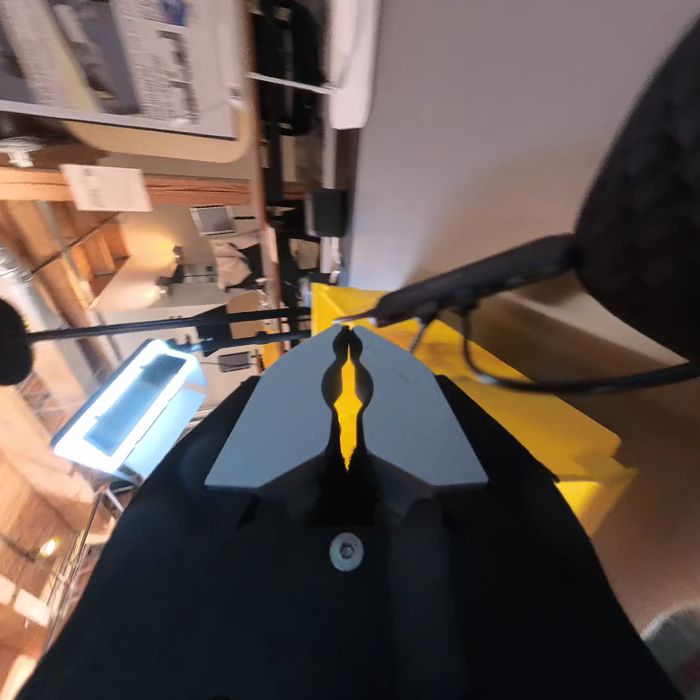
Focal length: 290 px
Relative to the camera, the point at x=431, y=112 sits at a depth of 0.268m.
The distance between the lens and the point at x=145, y=47 is 0.335m.
From where the picture was taken, the point at x=568, y=238 is about 0.154m away.
